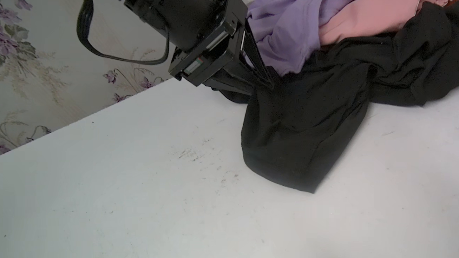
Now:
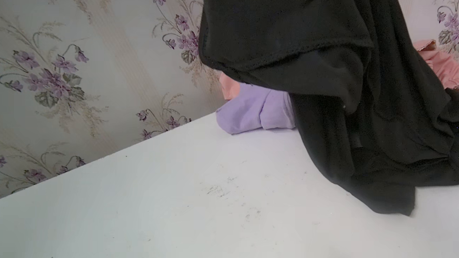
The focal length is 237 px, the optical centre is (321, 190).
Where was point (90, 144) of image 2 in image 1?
[55, 112]
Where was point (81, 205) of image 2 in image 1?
[41, 177]
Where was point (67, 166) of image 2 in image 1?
[33, 138]
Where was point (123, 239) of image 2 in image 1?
[83, 213]
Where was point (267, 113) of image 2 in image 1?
hidden
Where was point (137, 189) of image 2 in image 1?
[103, 157]
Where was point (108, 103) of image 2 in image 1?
[67, 62]
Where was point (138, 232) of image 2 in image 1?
[100, 204]
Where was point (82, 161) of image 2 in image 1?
[48, 132]
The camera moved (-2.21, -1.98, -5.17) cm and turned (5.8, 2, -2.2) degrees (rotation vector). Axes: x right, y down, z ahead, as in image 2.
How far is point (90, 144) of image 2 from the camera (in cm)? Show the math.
In image 1: (55, 112)
Lens distortion: small
Corrected for the turn = (55, 112) rotated by (-5.8, -2, 2.2) degrees = (47, 125)
Shift in x = 47 − 90 = -43 px
Pixels from centre = 47 − 321 = -274 px
Depth = (focal length × move right − pixels from centre × move ahead) ÷ shift = (237 × (-2.21) − (-274) × (-5.17)) ÷ (-43) = (-523.77 − 1416.58) ÷ (-43) = -1940.35 ÷ (-43) = 45.1 cm
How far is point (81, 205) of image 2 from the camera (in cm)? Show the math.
In image 1: (41, 177)
Lens distortion: small
Corrected for the turn = (41, 177) rotated by (-5.8, -2, 2.2) degrees = (21, 190)
Shift in x = 21 − 81 = -60 px
Pixels from centre = 21 − 321 = -300 px
Depth = (focal length × move right − pixels from centre × move ahead) ÷ shift = (237 × (-2.21) − (-300) × (-5.17)) ÷ (-60) = (-523.77 − 1551) ÷ (-60) = -2074.77 ÷ (-60) = 34.6 cm
